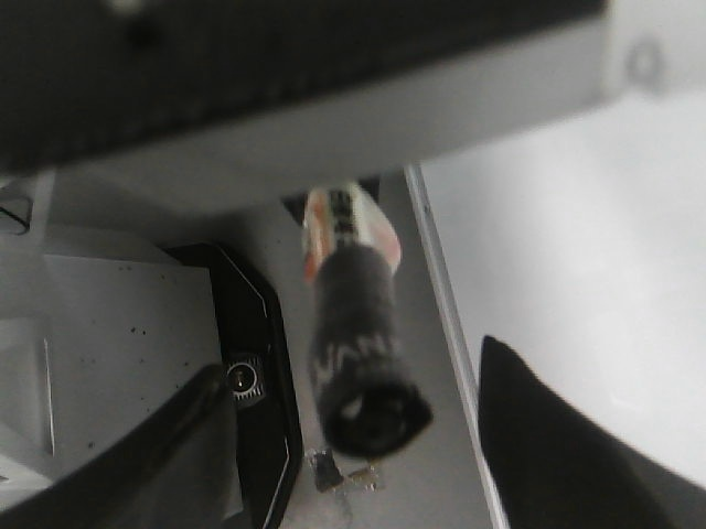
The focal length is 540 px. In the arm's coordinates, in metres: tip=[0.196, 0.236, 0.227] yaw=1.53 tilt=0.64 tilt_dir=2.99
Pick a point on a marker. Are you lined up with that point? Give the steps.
Marker: pixel (353, 354)
Going straight down, the gripper lands at: (363, 401)
Gap right in the picture ≈ -0.002 m
Gap up in the picture ≈ 0.010 m
Picture right, in the arm's axes = (cos(yaw), sin(yaw)) = (cos(1.53), sin(1.53)) = (0.041, 0.999)
Picture up, in the arm's axes = (-sin(yaw), cos(yaw)) = (-0.999, 0.041)
Move = gap right × picture right + gap up × picture up = -0.002 × (0.041, 0.999) + 0.010 × (-0.999, 0.041) = (-0.010, -0.002) m
Target = tip + move = (0.196, 0.236) + (-0.010, -0.002) = (0.186, 0.234) m
Distance to move = √((-0.010)² + (-0.002)²) = 0.010 m
Lined up (within 0.02 m)? 0.010 < 0.02, so yes
